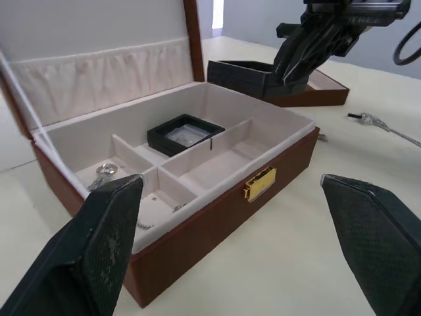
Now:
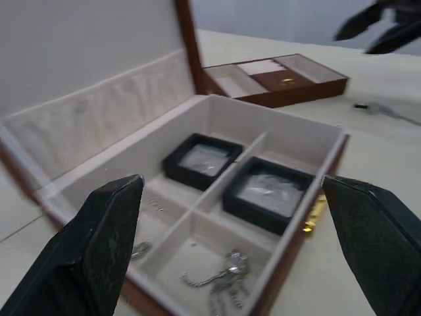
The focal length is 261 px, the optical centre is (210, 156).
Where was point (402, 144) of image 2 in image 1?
[383, 152]
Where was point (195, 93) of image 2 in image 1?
[193, 79]
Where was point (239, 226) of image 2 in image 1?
[200, 191]
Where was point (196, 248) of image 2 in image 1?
[155, 201]
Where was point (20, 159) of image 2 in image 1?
[23, 100]
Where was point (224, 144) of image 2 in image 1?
[207, 125]
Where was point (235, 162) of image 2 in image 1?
[211, 138]
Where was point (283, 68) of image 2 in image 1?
hidden
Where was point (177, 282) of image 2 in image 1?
hidden
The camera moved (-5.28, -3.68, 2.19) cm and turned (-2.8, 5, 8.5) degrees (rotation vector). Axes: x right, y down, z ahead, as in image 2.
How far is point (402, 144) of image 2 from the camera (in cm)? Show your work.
Match in image 1: (383, 152)
Lens distortion: small
Without the rotation = (383, 152) rotated by (2.8, -5, -8.5) degrees = (349, 117)
Disparity in x = 349 - 402 = -53 px
Pixels from centre = 349 - 210 = 139 px
Depth = (focal length · move right - pixels from centre · move ahead) / disparity = (261 · (-5.28) - 139 · 2.19) / (-53) = (-1378.08 - 304.41) / (-53) = -1682.49 / (-53) = 31.7 cm
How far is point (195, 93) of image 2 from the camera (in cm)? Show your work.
Match in image 1: (193, 79)
Lens distortion: small
Without the rotation = (193, 79) rotated by (2.8, -5, -8.5) degrees = (157, 69)
Disparity in x = 157 - 195 = -38 px
Pixels from centre = 157 - 210 = -53 px
Depth = (focal length · move right - pixels from centre · move ahead) / disparity = (261 · (-5.28) - (-53) · 2.19) / (-38) = (-1378.08 - (-116.07)) / (-38) = -1262.01 / (-38) = 33.2 cm
